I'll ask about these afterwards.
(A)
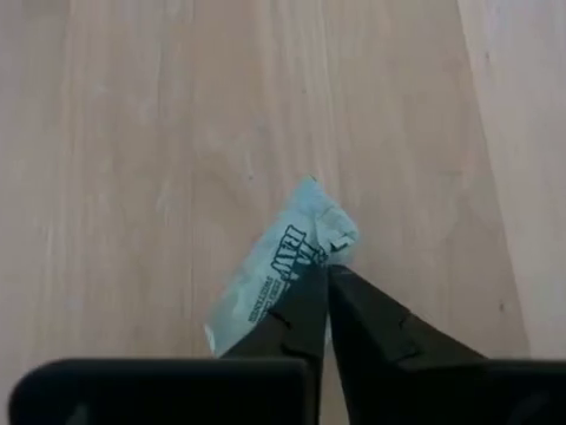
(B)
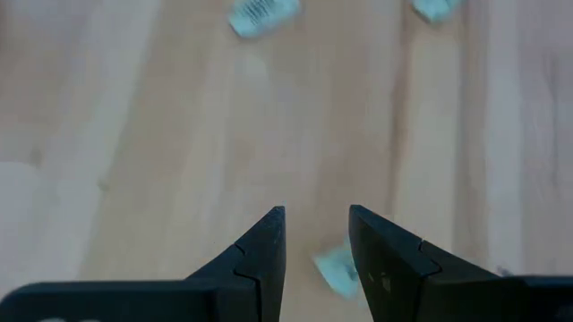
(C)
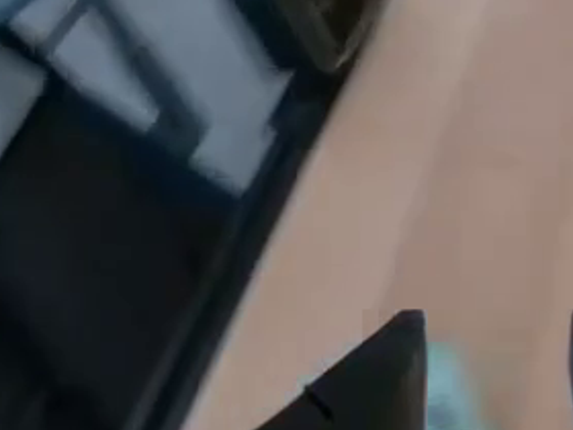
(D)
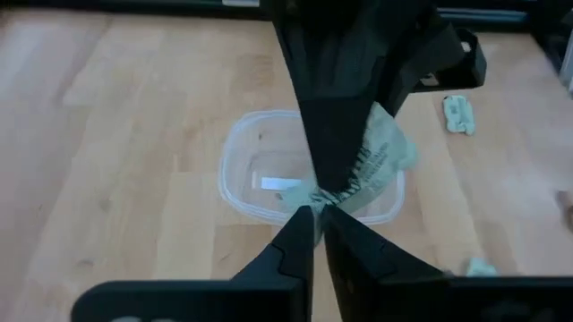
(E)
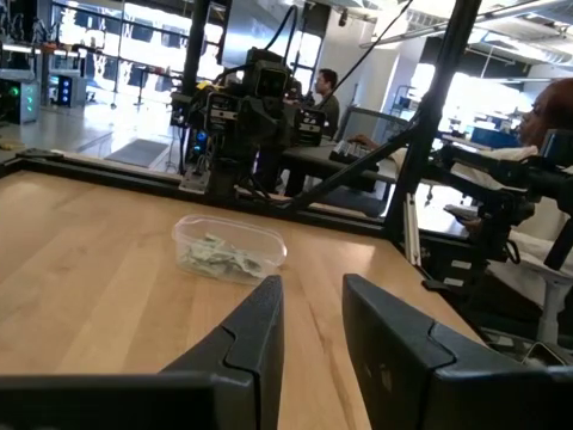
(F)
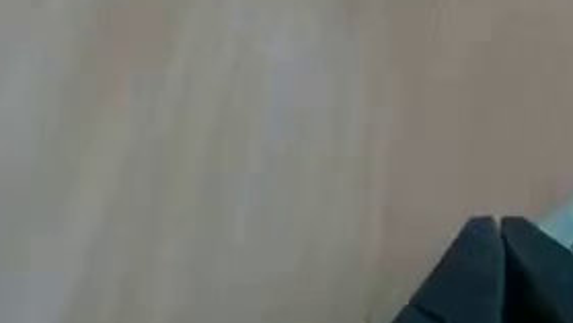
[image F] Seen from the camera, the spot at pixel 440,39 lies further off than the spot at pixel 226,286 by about 2.3 centimetres.
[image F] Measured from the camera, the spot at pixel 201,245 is 12.0 centimetres away.
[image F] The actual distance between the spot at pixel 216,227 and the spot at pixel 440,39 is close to 6.1 centimetres.
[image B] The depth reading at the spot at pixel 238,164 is 19.6 centimetres.
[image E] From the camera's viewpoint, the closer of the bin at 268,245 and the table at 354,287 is the table.
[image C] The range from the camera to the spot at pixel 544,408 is 15.0 centimetres.
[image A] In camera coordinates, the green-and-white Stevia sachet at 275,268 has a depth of 10.8 centimetres.
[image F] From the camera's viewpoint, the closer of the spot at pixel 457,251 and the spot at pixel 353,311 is the spot at pixel 457,251.
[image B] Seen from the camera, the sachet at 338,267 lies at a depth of 18.2 centimetres.
